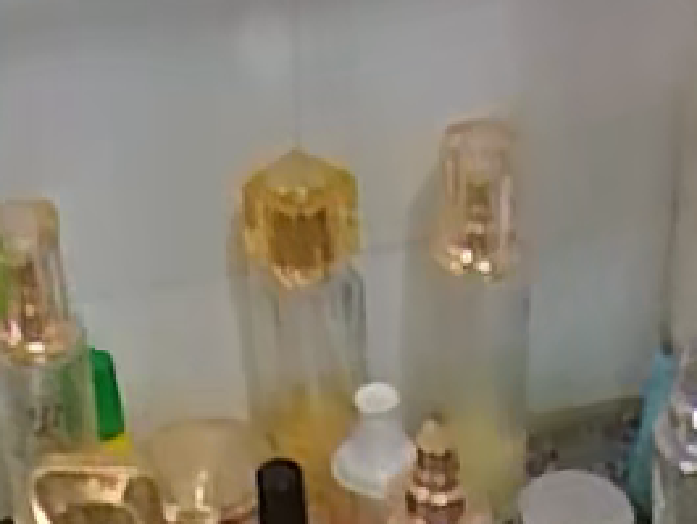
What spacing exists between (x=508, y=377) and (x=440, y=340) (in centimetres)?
4.3

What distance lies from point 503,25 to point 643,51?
6.8 cm

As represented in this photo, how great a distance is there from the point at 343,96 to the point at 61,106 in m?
0.124

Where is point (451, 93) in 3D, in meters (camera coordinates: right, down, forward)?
(0.046, -0.076, 0.758)

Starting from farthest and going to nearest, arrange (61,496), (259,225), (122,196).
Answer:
(122,196) → (259,225) → (61,496)

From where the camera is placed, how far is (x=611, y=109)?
0.687 metres

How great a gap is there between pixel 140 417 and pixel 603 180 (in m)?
0.234

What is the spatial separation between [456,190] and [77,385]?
0.556ft

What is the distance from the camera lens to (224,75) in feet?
2.290

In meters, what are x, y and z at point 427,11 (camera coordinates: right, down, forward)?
(0.032, -0.104, 0.699)

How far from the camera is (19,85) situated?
27.50 inches

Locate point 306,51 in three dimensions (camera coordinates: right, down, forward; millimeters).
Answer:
(-18, -88, 696)

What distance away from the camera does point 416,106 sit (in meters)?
0.759

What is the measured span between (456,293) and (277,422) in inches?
3.82

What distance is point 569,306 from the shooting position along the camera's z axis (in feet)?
2.567

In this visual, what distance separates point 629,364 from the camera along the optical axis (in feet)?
2.715

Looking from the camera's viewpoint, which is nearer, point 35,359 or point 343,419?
point 35,359

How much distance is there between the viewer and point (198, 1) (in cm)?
64.7

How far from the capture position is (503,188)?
0.672 meters

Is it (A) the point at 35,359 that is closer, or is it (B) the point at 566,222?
(A) the point at 35,359

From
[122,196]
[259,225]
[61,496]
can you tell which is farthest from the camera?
[122,196]

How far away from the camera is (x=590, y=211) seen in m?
0.721

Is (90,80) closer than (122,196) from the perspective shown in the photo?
Yes
